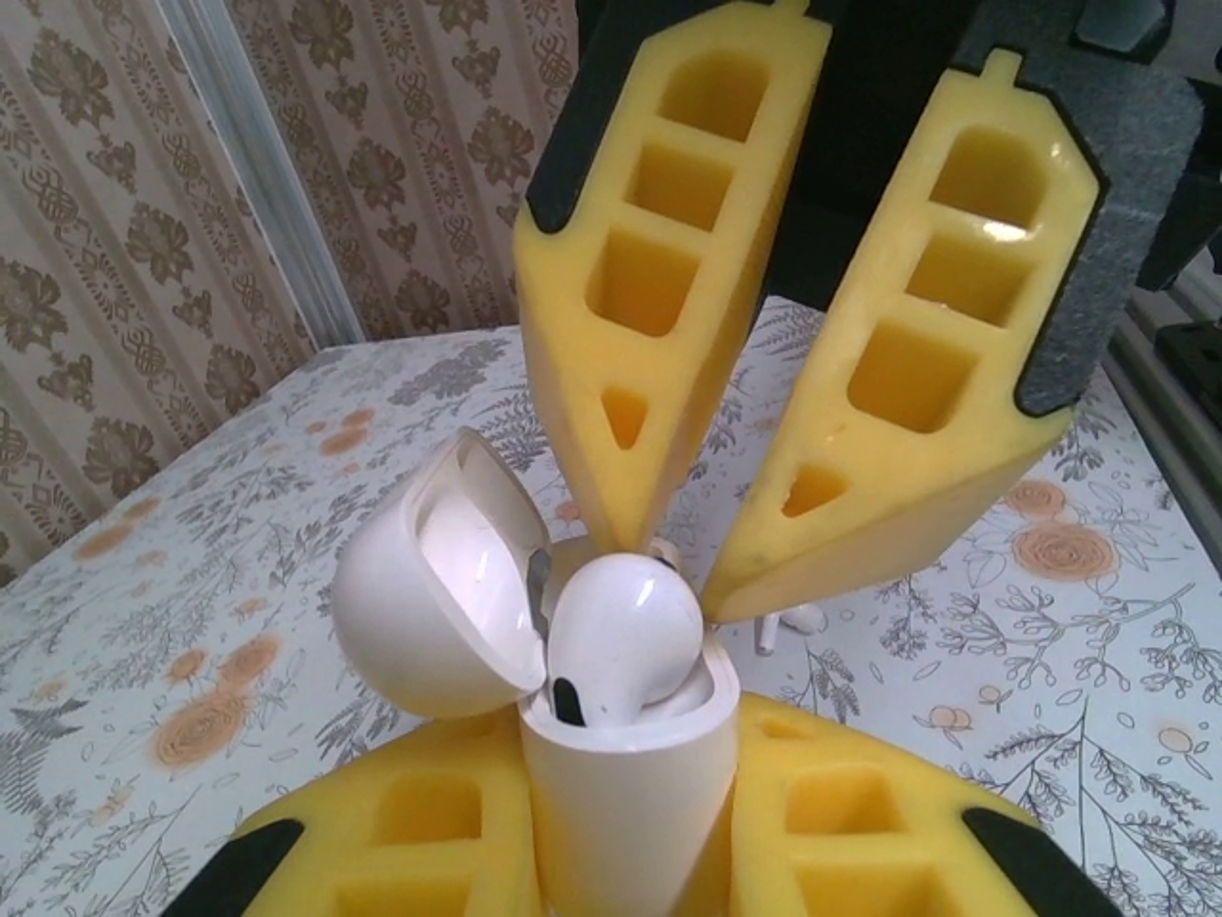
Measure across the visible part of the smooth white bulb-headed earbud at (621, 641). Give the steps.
Real span ≈ 1.5 cm
Edge pixels: (574, 573), (662, 700)
Span in pixels = sqrt((662 - 574)^2 + (700 - 573)^2) = 155 px
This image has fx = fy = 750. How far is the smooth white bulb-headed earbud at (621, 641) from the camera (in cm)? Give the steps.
Distance from the camera = focal length * real span / span in pixels = 750 * 1.5 / 155 = 7.3 cm
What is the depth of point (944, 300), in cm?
8.2
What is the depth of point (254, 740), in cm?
33.5
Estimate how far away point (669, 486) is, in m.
0.087
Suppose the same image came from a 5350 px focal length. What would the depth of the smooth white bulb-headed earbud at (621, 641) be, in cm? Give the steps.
Distance from the camera = focal length * real span / span in pixels = 5350 * 1.5 / 155 = 51.8 cm
